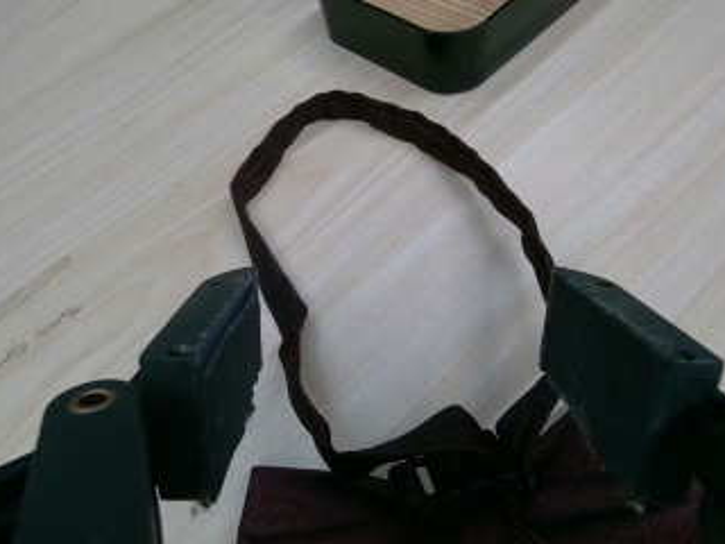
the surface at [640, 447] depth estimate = 73 millimeters
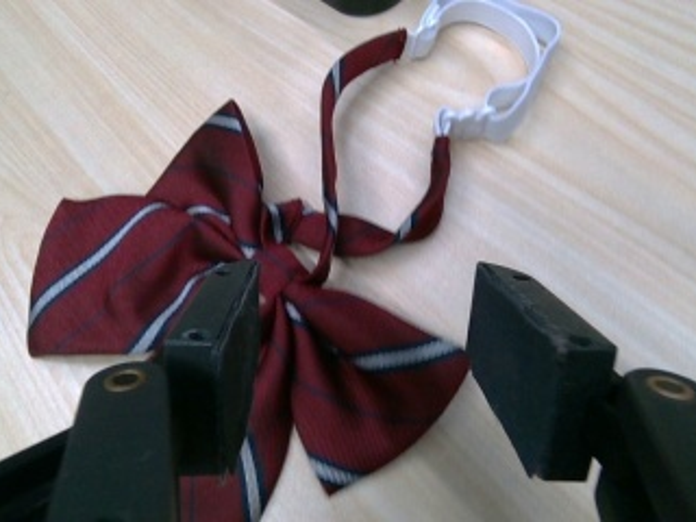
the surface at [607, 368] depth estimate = 71 millimeters
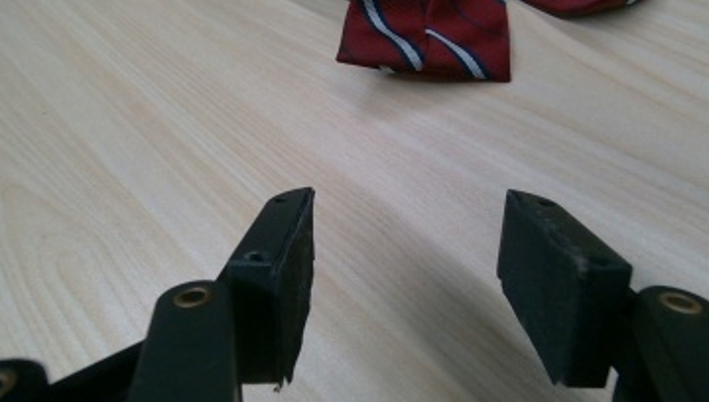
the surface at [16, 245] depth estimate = 177 millimeters
